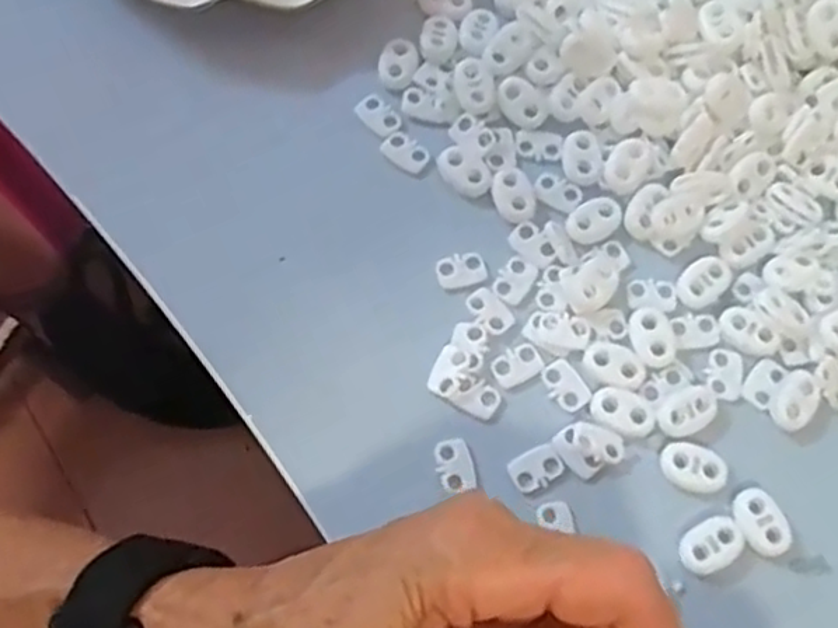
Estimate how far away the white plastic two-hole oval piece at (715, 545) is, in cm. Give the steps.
Endpoints: (681, 562), (739, 529)
Actual size ≈ 2.2 cm
Size in the image = √((739 - 681)² + (562 - 529)²) = 67 px
Focal length ≈ 850 px
Distance = focal length × actual size / size in the image = 850 × 2.2 / 67 = 27.9 cm
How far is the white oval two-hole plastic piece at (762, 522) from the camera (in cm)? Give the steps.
Endpoints: (743, 489), (781, 554)
Actual size ≈ 2.5 cm
Size in the image = √((781 - 743)² + (554 - 489)²) = 75 px
Distance = focal length × actual size / size in the image = 850 × 2.5 / 75 = 28.3 cm
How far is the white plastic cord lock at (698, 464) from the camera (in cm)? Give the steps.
Endpoints: (659, 458), (728, 476)
Actual size ≈ 2.4 cm
Size in the image = √((728 - 659)² + (476 - 458)²) = 71 px
Distance = focal length × actual size / size in the image = 850 × 2.4 / 71 = 28.7 cm
